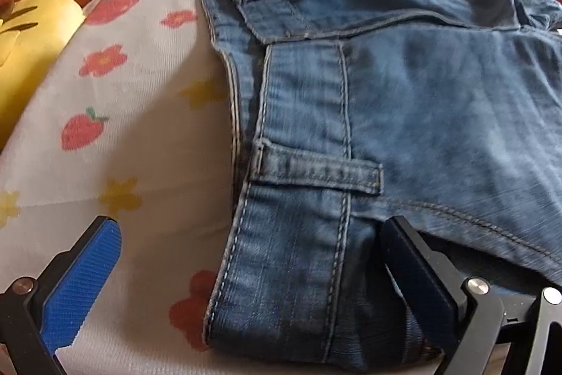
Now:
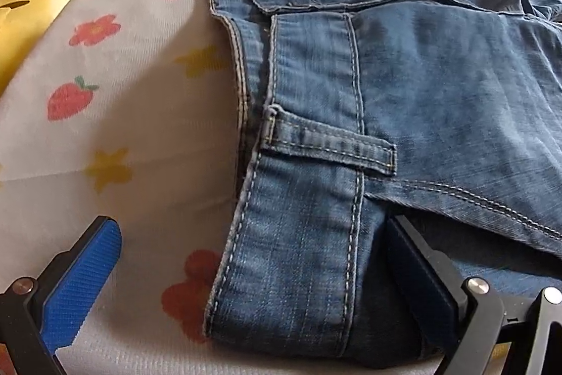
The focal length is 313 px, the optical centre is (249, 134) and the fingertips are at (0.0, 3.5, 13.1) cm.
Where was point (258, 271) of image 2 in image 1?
[249, 287]
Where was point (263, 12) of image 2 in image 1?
[261, 42]
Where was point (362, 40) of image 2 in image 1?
[352, 67]
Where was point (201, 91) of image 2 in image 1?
[203, 122]
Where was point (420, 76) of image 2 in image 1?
[409, 100]
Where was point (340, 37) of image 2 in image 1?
[330, 65]
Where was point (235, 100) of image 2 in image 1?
[230, 137]
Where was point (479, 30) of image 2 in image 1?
[472, 49]
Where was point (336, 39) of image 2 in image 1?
[326, 68]
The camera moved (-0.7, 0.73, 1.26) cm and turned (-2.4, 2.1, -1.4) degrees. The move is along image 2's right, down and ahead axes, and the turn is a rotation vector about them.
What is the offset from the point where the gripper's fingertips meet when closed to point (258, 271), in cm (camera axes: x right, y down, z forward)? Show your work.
In image 1: (249, 287)
Lens distortion: large, but it mostly cancels out here
Without the rotation = (249, 287) rotated by (2.4, -2.1, 1.4) degrees = (234, 271)
Disparity in x = 234 - 258 = -24 px
Pixels from centre = 234 - 249 = -15 px
Depth = (focal length * move right - pixels from centre * move ahead) / disparity = (313 * (-0.7) - (-15) * 1.26) / (-24) = (-219.1 - (-18.9)) / (-24) = -200.2 / (-24) = 8.3 cm
Right of the camera: about 0.2 cm
Down from the camera: about 3.9 cm
Offset = (right, down, depth) - fingertips = (0.2, 3.9, 8.3) - (0.0, 3.5, 13.1) = (0.2, 0.4, -4.8) cm
Is that point where the fingertips would close? maybe
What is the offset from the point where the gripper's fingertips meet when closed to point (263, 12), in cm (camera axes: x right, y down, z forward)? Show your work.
In image 1: (261, 42)
Lens distortion: too large to triangulate
Depth by eye: about 19.4 cm
Right of the camera: about 0.9 cm
Down from the camera: about -8.0 cm
Offset = (right, down, depth) - fingertips = (0.9, -8.0, 19.4) - (0.0, 3.5, 13.1) = (0.9, -11.5, 6.3) cm
Is that point where the fingertips would close? no
